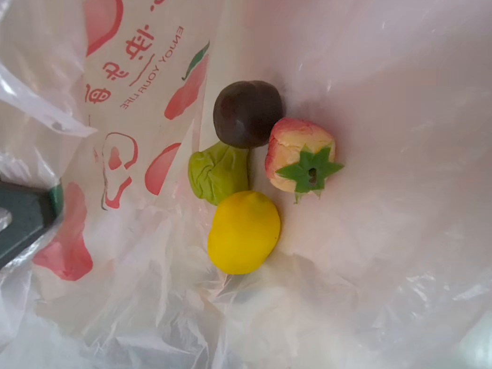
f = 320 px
Image-space vertical direction needed to move the green fruit at (217, 167) onto the plum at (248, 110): up or down? -> up
The gripper's maximum opening is 90 millimeters. Is the plum too wide to go between the fingers? Write 1 for yes and 0 for no. -> 0
To get to the lemon, what vertical direction in the photo does the green fruit at (217, 167) need to move in? -> down
The gripper's maximum opening is 20 millimeters. Is the lemon too wide to go between the fingers? Write 1 for yes and 0 for no. -> 1
